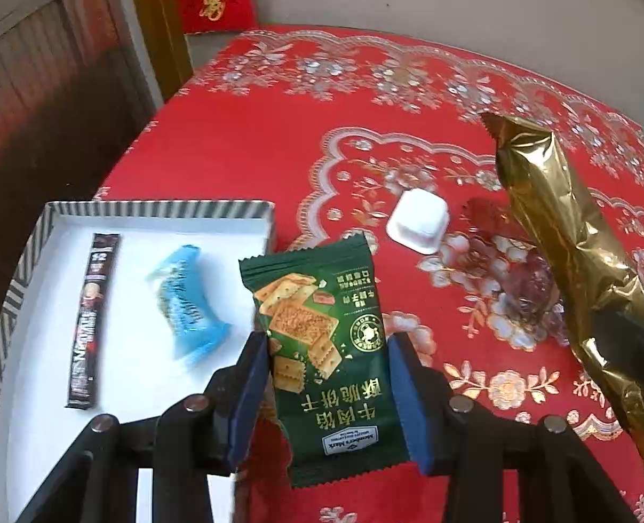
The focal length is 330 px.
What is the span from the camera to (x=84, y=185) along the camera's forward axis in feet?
1.51

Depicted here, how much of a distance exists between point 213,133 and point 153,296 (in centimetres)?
18.6

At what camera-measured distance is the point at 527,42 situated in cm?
39.8

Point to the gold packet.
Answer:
(571, 252)

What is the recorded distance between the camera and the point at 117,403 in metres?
0.18

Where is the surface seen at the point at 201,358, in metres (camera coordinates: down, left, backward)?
(0.063, 0.078, -0.197)

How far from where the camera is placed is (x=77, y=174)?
43.6 cm

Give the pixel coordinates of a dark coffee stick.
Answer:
[95,315]

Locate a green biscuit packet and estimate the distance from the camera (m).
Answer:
(326, 342), 0.119 m

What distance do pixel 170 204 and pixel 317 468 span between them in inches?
7.70

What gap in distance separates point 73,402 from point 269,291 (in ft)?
0.61

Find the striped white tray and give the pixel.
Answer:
(38, 230)

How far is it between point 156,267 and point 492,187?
11.84 inches

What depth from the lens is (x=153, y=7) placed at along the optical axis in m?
0.41

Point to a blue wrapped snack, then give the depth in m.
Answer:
(185, 302), 0.189 m

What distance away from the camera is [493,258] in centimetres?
24.1

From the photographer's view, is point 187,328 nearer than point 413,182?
Yes

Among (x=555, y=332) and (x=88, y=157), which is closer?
(x=555, y=332)

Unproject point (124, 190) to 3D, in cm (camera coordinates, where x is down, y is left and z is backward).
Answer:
(-6.9, 19.4, -27.5)

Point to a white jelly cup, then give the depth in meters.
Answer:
[418, 220], 0.236 meters

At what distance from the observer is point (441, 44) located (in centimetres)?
45.4

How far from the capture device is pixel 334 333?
0.12 meters

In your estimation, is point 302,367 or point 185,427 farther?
point 302,367
